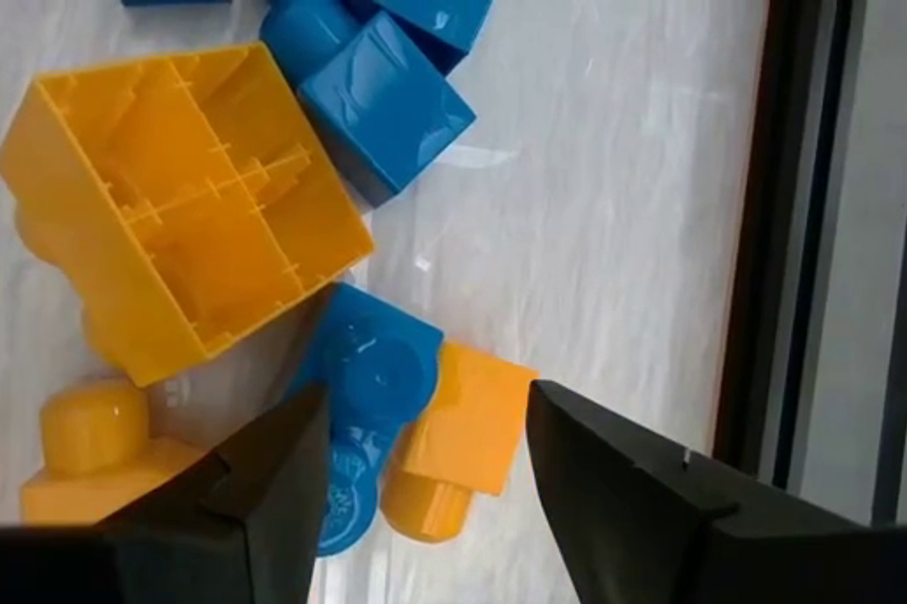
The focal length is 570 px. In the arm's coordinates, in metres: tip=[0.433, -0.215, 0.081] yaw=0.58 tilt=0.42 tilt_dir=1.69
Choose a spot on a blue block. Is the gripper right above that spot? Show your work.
Blue block: at (371, 395)
Going straight down, the gripper lands at: (392, 397)
Gap right in the image ≈ -0.006 m
Gap up in the image ≈ 0.000 m
Image right, in the arm's axes = (cos(yaw), sin(yaw)) = (cos(0.58), sin(0.58)) = (0.836, 0.548)
Image up, in the arm's axes = (-sin(yaw), cos(yaw)) = (-0.548, 0.836)
Move = gap right × image right + gap up × image up = -0.006 × (0.836, 0.548) + 0.000 × (-0.548, 0.836) = (-0.005, -0.003) m
Goal = tip + move = (0.433, -0.215) + (-0.005, -0.003) = (0.428, -0.218) m
Distance to move = √((-0.005)² + (-0.003)²) = 0.006 m
Lined up (within 0.02 m)? 0.006 < 0.02, so yes
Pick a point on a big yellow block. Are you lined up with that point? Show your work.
Big yellow block: at (178, 194)
Going straight down, the gripper lands at: (392, 397)
Gap right in the image ≈ -0.050 m
Gap up in the image ≈ 0.046 m
Image right, in the arm's axes = (cos(yaw), sin(yaw)) = (cos(0.58), sin(0.58)) = (0.836, 0.548)
Image up, in the arm's axes = (-sin(yaw), cos(yaw)) = (-0.548, 0.836)
Move = gap right × image right + gap up × image up = -0.050 × (0.836, 0.548) + 0.046 × (-0.548, 0.836) = (-0.067, 0.011) m
Goal = tip + move = (0.433, -0.215) + (-0.067, 0.011) = (0.366, -0.204) m
Distance to move = √((-0.067)² + 0.011²) = 0.068 m
Lined up (within 0.02 m)? 0.068 ≥ 0.02, so no
